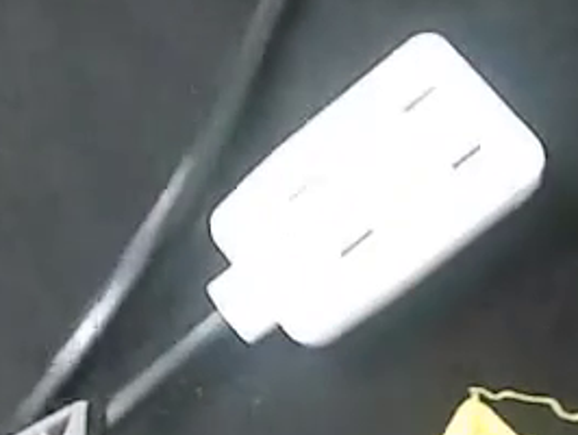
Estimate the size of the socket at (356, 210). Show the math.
Actual span: about 5.8 cm
Opposite edges: (225, 319), (496, 94)
Apparent span = sqrt((496 - 225)^2 + (319 - 94)^2) = 352 px
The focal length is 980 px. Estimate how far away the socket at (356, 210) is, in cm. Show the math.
Depth = focal length * actual span / apparent span = 980 * 5.8 / 352 = 16.1 cm
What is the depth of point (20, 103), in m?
0.198
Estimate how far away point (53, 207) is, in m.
0.195
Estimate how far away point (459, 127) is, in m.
0.156
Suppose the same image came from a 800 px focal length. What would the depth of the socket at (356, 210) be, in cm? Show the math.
Depth = focal length * actual span / apparent span = 800 * 5.8 / 352 = 13.2 cm
